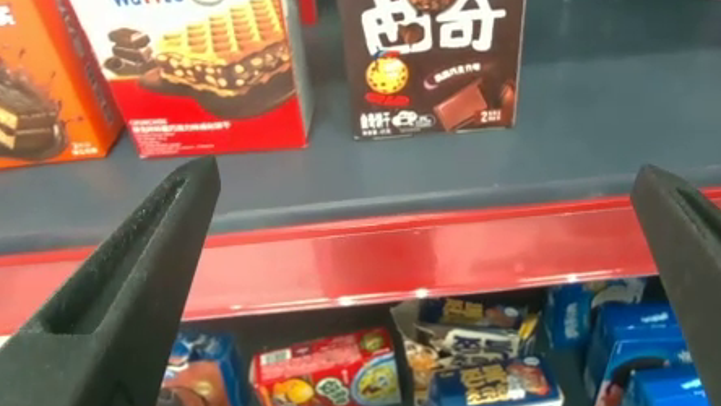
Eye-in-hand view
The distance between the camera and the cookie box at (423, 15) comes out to 10.2 inches.
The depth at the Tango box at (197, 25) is 10.3 inches.
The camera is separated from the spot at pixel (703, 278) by 3.7 inches.
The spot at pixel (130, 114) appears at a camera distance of 11.6 inches.
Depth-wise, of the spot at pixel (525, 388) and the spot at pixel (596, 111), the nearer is the spot at pixel (596, 111).
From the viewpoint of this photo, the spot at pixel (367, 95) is 11.3 inches away.
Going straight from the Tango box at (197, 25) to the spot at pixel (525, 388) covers 15.0 inches.
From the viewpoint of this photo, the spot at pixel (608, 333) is 20.9 inches away.
